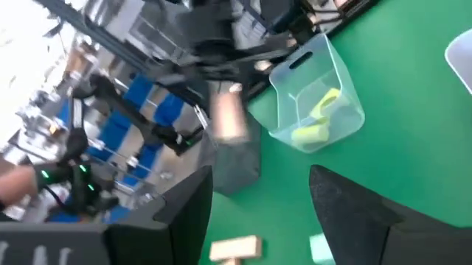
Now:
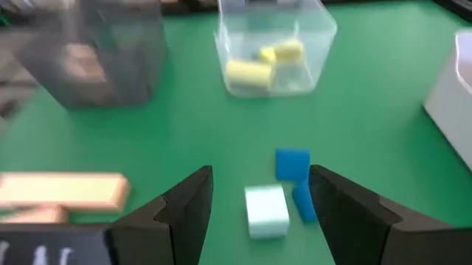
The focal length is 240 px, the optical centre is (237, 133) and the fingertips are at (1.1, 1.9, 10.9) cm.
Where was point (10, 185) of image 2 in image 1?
[215, 248]
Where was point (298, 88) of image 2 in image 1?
[351, 128]
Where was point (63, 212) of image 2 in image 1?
[238, 260]
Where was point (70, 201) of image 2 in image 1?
[238, 254]
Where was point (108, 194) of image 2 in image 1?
[252, 248]
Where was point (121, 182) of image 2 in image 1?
[256, 240]
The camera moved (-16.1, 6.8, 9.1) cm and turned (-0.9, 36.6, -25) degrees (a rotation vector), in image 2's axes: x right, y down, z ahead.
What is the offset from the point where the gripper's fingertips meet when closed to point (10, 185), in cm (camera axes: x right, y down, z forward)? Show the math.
In image 1: (215, 248)
Lens distortion: small
With the camera's turn undone = (215, 248) rotated by (0.9, -36.6, 25) degrees = (-49, 220)
Parallax in x = -49 - 10 = -59 px
Pixels from centre = -49 - 237 = -286 px
Depth = (focal length · move right - pixels from centre · move ahead) / parallax = (240 · (-16.1) - (-286) · 9.1) / (-59) = (-3864 - (-2602.6)) / (-59) = -1261.4 / (-59) = 21.4 cm
Right of the camera ≈ -20.5 cm
Down from the camera ≈ 4.7 cm
Offset = (right, down, depth) - fingertips = (-20.5, 4.7, 21.4) - (1.1, 1.9, 10.9) = (-21.6, 2.8, 10.5) cm
Is that point where the fingertips would close? no
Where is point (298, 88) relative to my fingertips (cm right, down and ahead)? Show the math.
In image 1: (351, 128)
Lens distortion: small
With the camera's turn undone = (351, 128) rotated by (0.9, -36.6, 25) degrees = (187, 137)
Parallax in x = 187 - 298 = -111 px
Pixels from centre = 187 - 237 = -50 px
Depth = (focal length · move right - pixels from centre · move ahead) / parallax = (240 · (-16.1) - (-50) · 9.1) / (-111) = (-3864 - (-455)) / (-111) = -3409 / (-111) = 30.7 cm
Right of the camera = (x - centre x) · depth / focal length = (298 - 237) · 30.7 / 240 = 7.8 cm
Down from the camera = (y - centre y) · depth / focal length = (88 - 133) · 30.7 / 240 = -5.8 cm
Offset = (right, down, depth) - fingertips = (7.8, -5.8, 30.7) - (1.1, 1.9, 10.9) = (6.7, -7.7, 19.8) cm
Is that point where the fingertips would close? no
